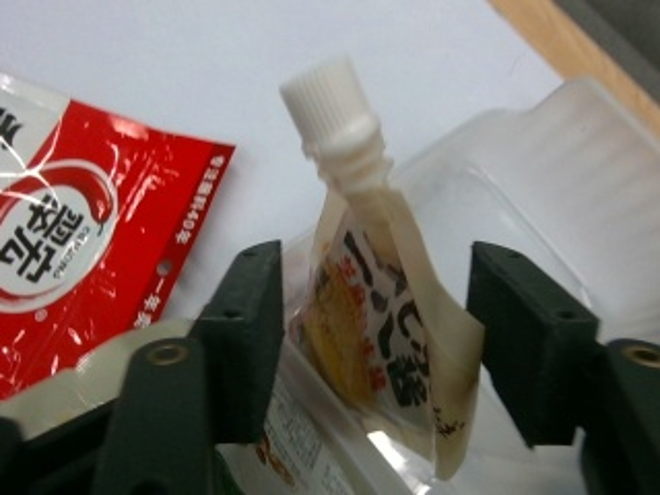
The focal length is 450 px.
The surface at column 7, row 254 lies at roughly 22 cm from the camera.
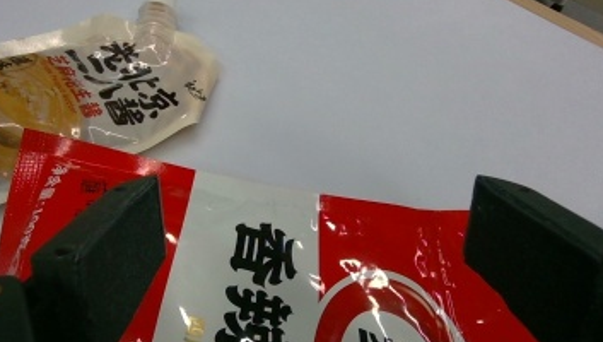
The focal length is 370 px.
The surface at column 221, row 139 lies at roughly 18 cm from the camera.
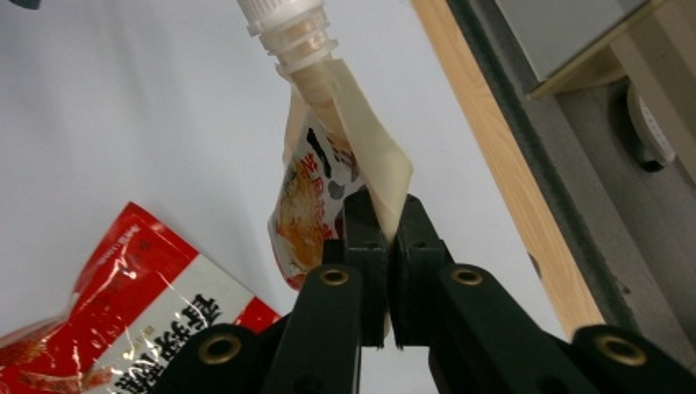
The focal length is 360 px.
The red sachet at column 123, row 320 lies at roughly 25 cm from the camera.
